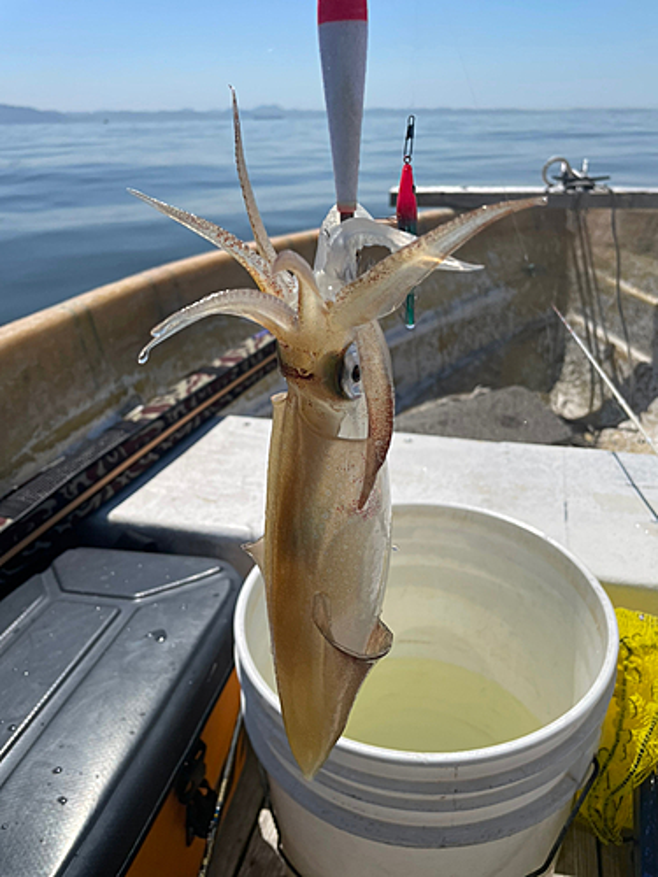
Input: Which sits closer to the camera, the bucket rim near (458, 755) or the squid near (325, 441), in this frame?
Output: the squid
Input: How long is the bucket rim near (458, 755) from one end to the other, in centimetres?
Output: 27.3 cm
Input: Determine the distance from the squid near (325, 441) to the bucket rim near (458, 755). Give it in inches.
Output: 12.1 in
